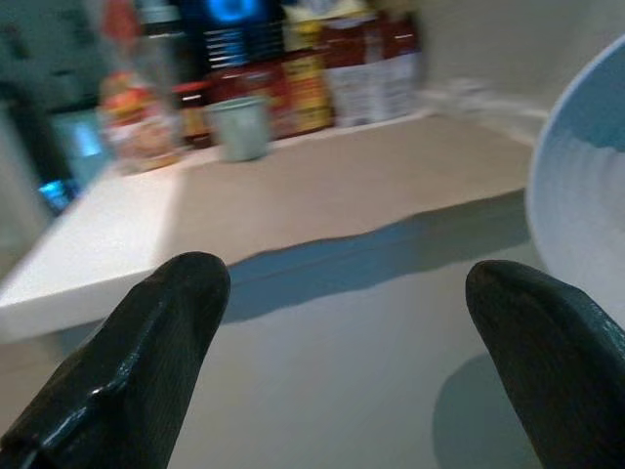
what depth is the bowl near (587, 225) at
1. 30.2 cm
2. 15.3 cm
3. 21.5 cm
3
I want to know how far the spot at (584, 137) is from the camera.
1. 20.7 cm
2. 39.9 cm
3. 10.7 cm
4. 5.6 cm
1
I want to know how far the spot at (187, 310) is from the camera.
1. 15.3 cm
2. 7.8 cm
3. 2.0 cm
4. 3.9 cm
2
